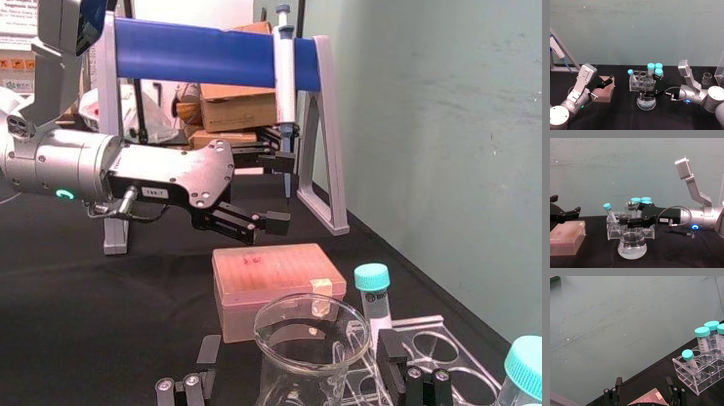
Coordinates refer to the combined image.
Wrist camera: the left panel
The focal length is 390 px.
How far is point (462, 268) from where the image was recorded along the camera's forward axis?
89.2 cm

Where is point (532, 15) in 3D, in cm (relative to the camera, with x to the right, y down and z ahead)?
(48.4, -34.6, 69.5)

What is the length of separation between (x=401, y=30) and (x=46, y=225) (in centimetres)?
99.0

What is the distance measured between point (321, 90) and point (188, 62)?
181 mm

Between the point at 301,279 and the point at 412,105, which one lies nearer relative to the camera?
the point at 301,279

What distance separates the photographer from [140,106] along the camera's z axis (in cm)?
112.2

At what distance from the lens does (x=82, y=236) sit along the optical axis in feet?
1.688

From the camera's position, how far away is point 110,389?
0.963 ft

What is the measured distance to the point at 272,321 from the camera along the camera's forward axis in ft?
0.511

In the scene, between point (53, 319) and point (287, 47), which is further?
point (287, 47)

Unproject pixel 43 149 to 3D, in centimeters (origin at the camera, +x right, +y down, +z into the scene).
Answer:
(-17.4, -4.1, 30.0)

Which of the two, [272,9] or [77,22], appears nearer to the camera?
[77,22]

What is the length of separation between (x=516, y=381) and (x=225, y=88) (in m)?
1.678

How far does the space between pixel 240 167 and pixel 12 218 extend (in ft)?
1.320

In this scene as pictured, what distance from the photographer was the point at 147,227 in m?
0.545

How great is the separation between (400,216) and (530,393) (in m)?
0.985

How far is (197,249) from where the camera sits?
49.8cm

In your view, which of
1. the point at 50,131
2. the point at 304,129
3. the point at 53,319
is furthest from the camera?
the point at 304,129

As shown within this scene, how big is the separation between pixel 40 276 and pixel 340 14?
4.332ft

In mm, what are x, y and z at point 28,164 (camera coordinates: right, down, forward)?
(-185, -29, 299)

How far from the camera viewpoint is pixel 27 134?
29.2cm

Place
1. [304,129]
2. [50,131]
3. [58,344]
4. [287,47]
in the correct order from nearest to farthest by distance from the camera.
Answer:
[50,131]
[58,344]
[287,47]
[304,129]

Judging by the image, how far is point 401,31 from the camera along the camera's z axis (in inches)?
41.60
